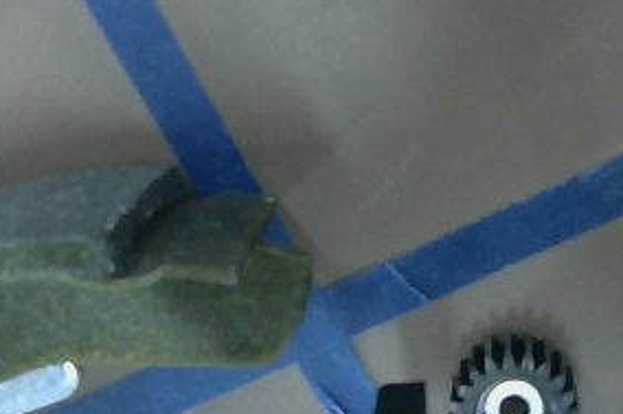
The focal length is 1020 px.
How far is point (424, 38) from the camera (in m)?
0.164
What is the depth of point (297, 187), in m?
0.169
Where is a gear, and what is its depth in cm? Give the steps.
Pixel: (514, 408)
Edge pixels: (450, 403), (578, 403)
Apparent span = 578 - 450 = 128 px
Real span ~ 2.1 cm
Depth = focal length * real span / apparent span = 1020 * 2.1 / 128 = 16.7 cm
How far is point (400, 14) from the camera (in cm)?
16.3
